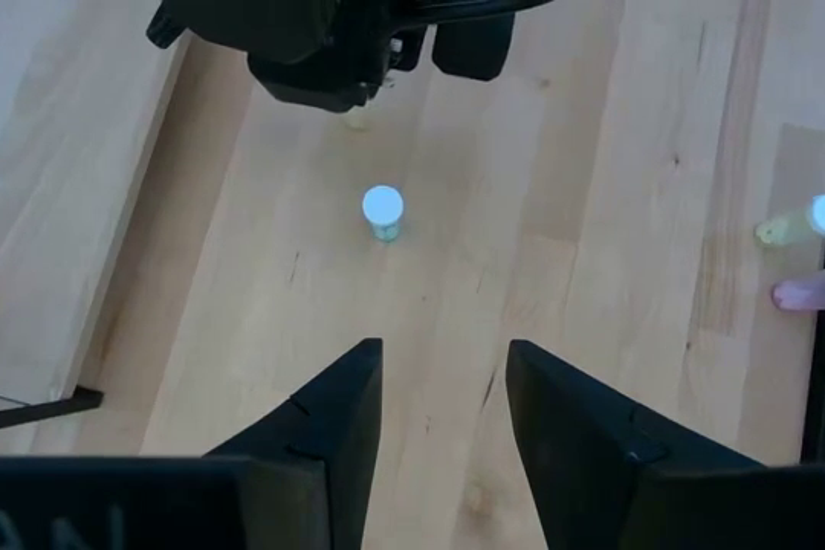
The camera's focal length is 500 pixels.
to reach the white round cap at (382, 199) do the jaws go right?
no
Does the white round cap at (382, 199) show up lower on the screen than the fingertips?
No.
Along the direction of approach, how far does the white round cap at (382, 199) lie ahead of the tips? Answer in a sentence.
Only counting the approach direction, the white round cap at (382, 199) is forward of the fingertip plane by 229 millimetres.
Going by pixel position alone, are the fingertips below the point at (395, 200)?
Yes.
